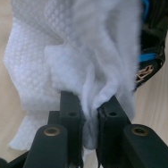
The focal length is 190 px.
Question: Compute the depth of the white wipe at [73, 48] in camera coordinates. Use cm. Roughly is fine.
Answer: The white wipe at [73, 48] has a depth from the camera of 11 centimeters.

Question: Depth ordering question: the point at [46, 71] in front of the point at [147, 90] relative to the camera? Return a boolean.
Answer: True

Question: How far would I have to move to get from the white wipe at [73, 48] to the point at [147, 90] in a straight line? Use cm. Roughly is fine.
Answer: The straight-line distance between the white wipe at [73, 48] and the point at [147, 90] is 12 centimeters.

